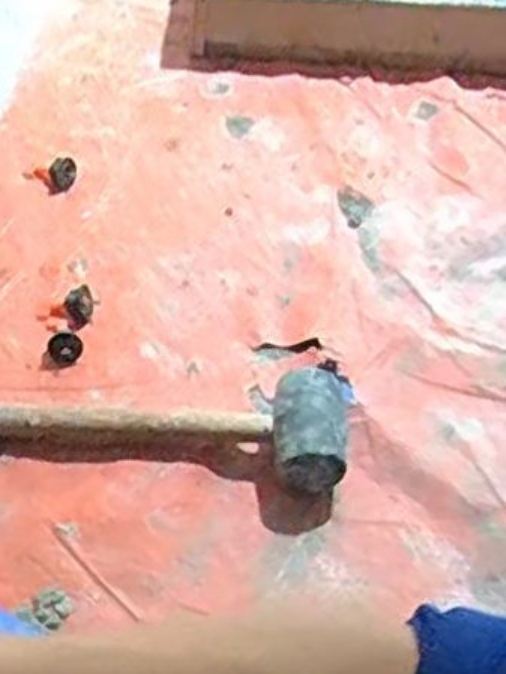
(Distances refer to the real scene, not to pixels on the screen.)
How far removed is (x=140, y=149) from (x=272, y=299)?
0.29 metres

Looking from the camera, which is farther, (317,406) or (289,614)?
(317,406)

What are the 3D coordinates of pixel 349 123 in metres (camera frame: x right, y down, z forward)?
(0.117, -0.264, 1.271)

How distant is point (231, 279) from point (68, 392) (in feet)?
0.78

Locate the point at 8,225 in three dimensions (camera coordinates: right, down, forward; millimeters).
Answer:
(-265, -120, 1048)

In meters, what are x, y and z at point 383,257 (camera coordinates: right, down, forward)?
(0.140, -0.084, 1.091)

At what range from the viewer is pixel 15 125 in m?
1.18

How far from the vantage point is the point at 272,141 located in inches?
48.64

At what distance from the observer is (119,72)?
4.247 feet

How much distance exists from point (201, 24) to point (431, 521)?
0.79m

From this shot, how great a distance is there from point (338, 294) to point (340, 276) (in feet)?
0.09

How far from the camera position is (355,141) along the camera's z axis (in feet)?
4.06

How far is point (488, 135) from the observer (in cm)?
128.1

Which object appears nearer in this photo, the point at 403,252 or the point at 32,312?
the point at 32,312

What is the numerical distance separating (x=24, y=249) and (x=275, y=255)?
26.9 centimetres

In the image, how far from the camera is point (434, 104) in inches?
51.11

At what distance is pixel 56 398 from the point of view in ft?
2.88

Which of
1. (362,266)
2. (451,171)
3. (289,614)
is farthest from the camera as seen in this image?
(451,171)

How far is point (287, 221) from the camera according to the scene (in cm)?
112.2

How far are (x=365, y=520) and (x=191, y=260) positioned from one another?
36.1 cm

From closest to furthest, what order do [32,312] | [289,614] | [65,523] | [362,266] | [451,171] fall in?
[289,614], [65,523], [32,312], [362,266], [451,171]

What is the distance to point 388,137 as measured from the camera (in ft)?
4.09

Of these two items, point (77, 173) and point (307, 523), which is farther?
point (77, 173)
